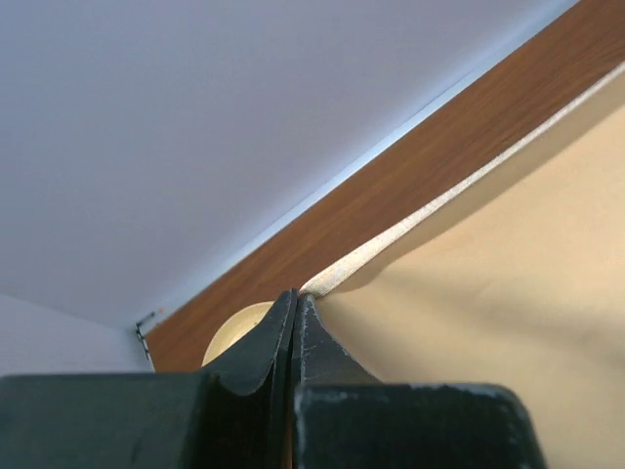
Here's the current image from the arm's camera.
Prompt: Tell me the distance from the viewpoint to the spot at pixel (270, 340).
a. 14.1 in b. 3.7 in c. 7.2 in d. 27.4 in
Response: b

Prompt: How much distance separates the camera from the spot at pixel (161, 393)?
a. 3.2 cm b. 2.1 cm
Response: a

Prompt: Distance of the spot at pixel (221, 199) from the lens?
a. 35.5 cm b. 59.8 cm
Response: b

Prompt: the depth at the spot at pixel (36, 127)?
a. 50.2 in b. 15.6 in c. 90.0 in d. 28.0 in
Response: b

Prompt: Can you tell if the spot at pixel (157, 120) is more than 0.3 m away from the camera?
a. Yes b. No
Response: a

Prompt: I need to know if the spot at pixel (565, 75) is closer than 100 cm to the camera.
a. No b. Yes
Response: b

